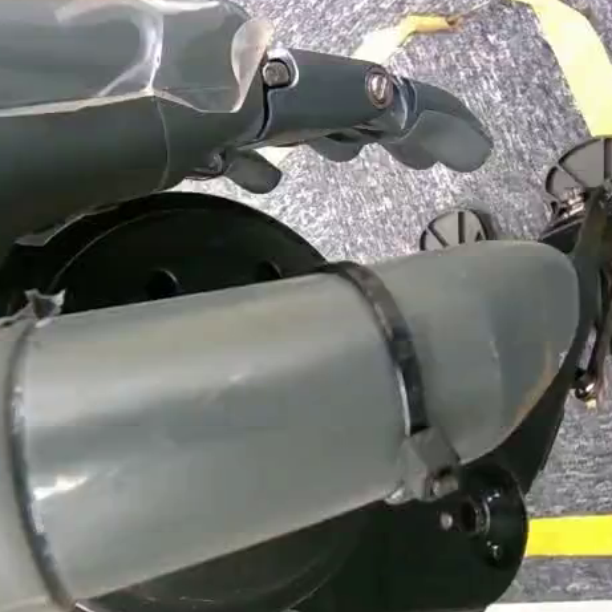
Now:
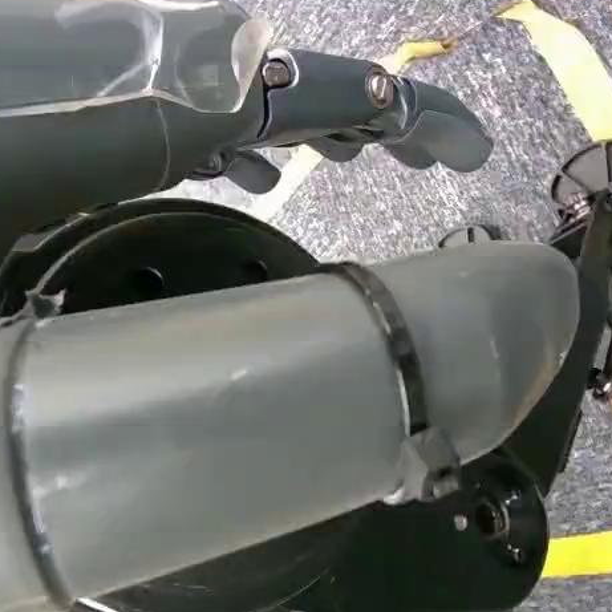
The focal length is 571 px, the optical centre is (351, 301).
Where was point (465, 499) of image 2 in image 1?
[454, 498]
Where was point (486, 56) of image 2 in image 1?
[491, 37]
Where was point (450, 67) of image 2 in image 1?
[453, 45]
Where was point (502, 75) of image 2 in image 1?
[506, 58]
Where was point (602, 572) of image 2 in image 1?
[561, 554]
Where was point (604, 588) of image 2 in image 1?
[562, 569]
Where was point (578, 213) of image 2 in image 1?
[572, 208]
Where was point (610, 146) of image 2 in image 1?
[608, 142]
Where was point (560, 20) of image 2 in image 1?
[570, 8]
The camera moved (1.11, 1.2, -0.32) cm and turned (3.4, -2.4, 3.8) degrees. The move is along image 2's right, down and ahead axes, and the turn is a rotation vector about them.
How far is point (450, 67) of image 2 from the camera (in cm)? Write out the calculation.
Match in image 1: (453, 45)
Lens distortion: small
With the camera's turn undone = (453, 45) rotated by (-3.4, 2.4, -3.8) degrees = (459, 76)
Disparity in x = 459 - 450 = 9 px, too small to triangulate
Estimated depth: about 69.0 cm
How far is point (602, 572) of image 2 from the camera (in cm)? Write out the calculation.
Match in image 1: (561, 554)
Lens distortion: small
With the camera's turn undone = (561, 554) rotated by (-3.4, 2.4, -3.8) degrees = (613, 584)
Disparity in y = 584 - 572 = 12 px
Pixels from centre = 584 - 301 = 283 px
Depth = (focal length * move down - pixels from centre * move ahead) / disparity = (571 * 1.2 - 283 * (-0.32)) / 12 = (685.2 - (-90.56)) / 12 = 775.76 / 12 = 64.6 cm
